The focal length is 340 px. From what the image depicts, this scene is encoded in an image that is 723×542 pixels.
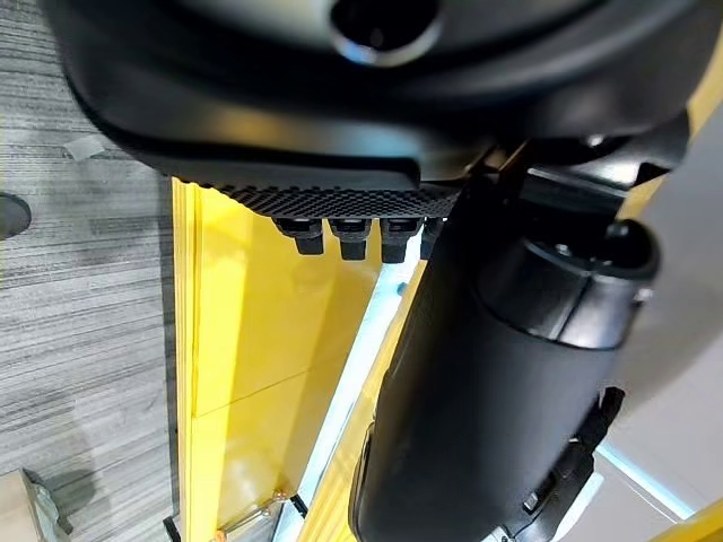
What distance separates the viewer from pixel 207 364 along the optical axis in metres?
0.64

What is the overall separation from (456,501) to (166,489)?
1.34 metres

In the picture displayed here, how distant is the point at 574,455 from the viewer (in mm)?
240

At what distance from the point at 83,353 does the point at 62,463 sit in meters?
0.32

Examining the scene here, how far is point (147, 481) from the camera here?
0.99 metres

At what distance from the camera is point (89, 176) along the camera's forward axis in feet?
1.72

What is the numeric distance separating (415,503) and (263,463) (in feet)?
3.61

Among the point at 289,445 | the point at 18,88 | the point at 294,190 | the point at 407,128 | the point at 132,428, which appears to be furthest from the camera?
the point at 289,445

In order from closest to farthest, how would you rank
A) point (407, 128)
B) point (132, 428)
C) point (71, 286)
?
1. point (407, 128)
2. point (71, 286)
3. point (132, 428)

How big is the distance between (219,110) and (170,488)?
1369 millimetres

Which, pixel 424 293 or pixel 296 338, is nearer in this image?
pixel 424 293

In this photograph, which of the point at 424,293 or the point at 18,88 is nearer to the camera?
the point at 424,293

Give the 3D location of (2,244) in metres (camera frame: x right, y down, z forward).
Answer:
(-0.560, -0.063, 0.501)

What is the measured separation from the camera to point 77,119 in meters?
0.48

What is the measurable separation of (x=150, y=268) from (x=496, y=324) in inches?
29.87

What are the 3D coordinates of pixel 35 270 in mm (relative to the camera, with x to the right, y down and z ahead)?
(-554, -26, 548)

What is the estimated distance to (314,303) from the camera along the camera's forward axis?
0.73m

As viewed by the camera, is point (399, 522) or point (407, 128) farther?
point (399, 522)

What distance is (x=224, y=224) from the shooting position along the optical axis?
0.49 m

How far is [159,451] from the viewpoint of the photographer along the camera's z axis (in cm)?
95.2

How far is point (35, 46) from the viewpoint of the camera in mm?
413

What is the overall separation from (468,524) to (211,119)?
0.10 m

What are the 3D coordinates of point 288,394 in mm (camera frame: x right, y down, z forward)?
(-233, 279, 883)
